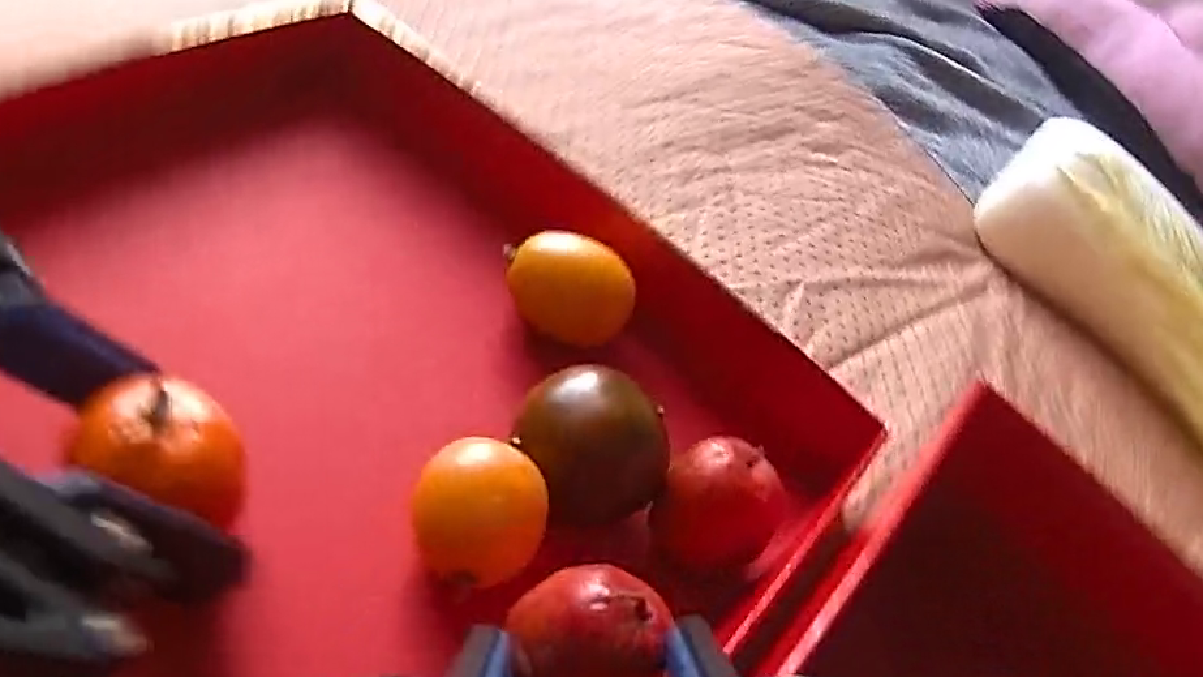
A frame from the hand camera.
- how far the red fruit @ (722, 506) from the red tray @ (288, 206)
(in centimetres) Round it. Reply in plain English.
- About 16 cm.
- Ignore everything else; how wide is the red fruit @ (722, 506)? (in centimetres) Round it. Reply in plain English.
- 3 cm
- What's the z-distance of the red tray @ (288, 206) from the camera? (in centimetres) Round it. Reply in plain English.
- 29 cm, roughly.
